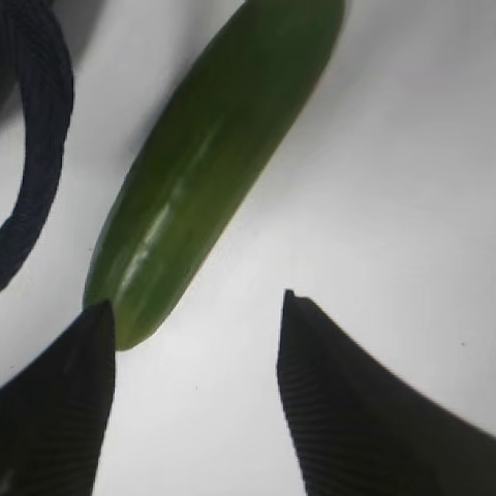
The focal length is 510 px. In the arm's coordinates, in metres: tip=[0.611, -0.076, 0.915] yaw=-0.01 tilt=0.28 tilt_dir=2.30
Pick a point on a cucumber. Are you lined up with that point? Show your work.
Cucumber: at (244, 92)
Spot straight below the gripper: (240, 227)
Offset right in the image ~ 0.004 m
Offset up in the image ~ 0.059 m
Image right, in the arm's axes = (cos(yaw), sin(yaw)) = (cos(-0.01), sin(-0.01)) = (1.000, -0.010)
Image up, in the arm's axes = (-sin(yaw), cos(yaw)) = (0.010, 1.000)
Move = offset right * image right + offset up * image up = 0.004 * (1.000, -0.010) + 0.059 * (0.010, 1.000) = (0.005, 0.059) m
Target = tip + move = (0.611, -0.076) + (0.005, 0.059) = (0.616, -0.017) m
Length of the move = sqrt(0.005**2 + 0.059**2) = 0.059 m
Lined up (within 0.02 m)? 0.059 >= 0.02, so no
